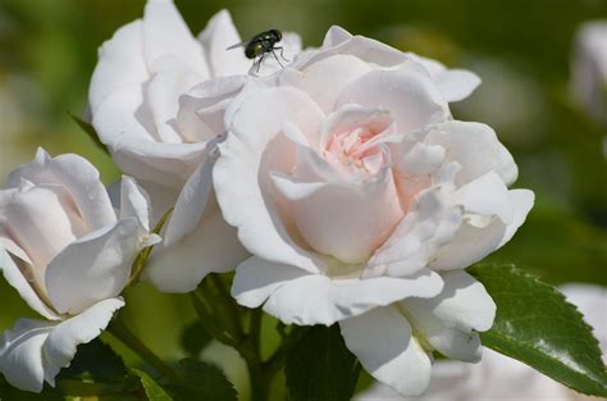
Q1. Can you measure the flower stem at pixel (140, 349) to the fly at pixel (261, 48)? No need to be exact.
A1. About 6 cm

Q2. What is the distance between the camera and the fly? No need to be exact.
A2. About 36 cm

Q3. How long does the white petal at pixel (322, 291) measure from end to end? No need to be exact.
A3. About 3 cm

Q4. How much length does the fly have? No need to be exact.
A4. About 1 cm

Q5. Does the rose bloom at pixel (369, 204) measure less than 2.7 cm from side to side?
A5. No

